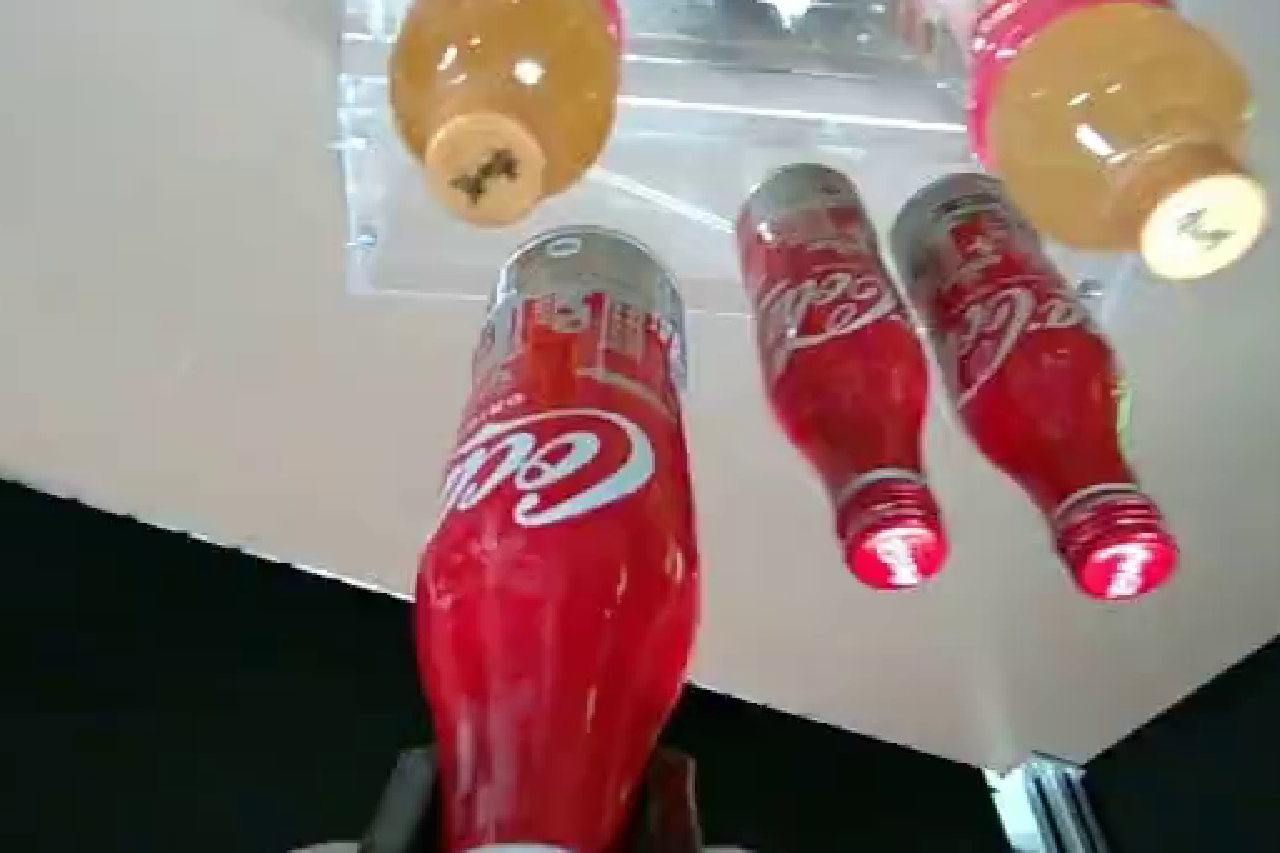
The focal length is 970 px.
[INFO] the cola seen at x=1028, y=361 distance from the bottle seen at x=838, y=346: 60 mm
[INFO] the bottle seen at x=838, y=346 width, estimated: 48 mm
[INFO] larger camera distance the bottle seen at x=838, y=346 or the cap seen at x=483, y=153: the bottle
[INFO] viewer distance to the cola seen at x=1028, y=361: 299 mm
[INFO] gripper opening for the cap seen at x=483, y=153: 28 mm
